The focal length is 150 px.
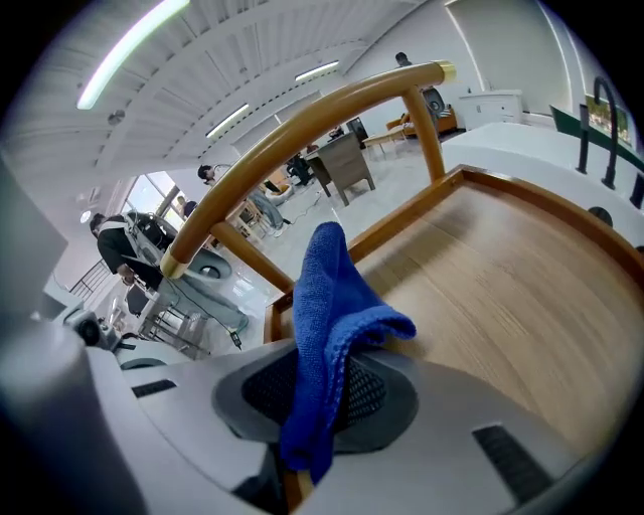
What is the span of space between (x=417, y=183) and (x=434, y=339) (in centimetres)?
193.8

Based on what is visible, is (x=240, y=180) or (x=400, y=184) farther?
(x=400, y=184)

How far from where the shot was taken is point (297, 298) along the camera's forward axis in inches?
4.00

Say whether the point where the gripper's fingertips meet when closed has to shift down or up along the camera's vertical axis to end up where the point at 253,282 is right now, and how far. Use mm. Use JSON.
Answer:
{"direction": "down", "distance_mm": 156}

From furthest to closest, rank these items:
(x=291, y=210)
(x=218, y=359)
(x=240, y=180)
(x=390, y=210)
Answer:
1. (x=291, y=210)
2. (x=390, y=210)
3. (x=240, y=180)
4. (x=218, y=359)

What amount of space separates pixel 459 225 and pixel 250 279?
2310 millimetres

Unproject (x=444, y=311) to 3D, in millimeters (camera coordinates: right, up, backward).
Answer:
(81, -29, -80)

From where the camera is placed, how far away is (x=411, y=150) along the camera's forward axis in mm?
2208

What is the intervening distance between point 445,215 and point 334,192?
8.760ft

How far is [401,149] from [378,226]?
3727 millimetres

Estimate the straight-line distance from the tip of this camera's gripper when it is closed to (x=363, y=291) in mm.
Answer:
54

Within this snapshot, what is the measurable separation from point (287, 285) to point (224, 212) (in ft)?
0.340

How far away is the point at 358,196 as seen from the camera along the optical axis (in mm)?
1907

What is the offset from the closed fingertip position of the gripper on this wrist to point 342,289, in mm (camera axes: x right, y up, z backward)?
(24, 37, -3)

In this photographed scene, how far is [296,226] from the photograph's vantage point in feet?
7.730

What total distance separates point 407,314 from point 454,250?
0.065 m

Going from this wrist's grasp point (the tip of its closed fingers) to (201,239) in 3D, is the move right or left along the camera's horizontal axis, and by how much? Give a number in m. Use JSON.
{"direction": "left", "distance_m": 0.106}

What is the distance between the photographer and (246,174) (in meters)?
0.106

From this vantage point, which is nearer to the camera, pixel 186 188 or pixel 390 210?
pixel 390 210

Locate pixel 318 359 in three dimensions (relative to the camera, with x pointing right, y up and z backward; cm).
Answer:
(0.0, -5.3, -7.9)

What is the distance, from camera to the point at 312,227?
2.008 meters

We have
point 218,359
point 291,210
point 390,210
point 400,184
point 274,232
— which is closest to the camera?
point 218,359

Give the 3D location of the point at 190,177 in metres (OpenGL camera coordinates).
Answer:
(-3.655, 2.556, -3.227)

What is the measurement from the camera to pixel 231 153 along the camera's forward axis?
141.14 inches

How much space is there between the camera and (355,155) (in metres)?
1.493

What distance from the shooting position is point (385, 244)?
146 mm
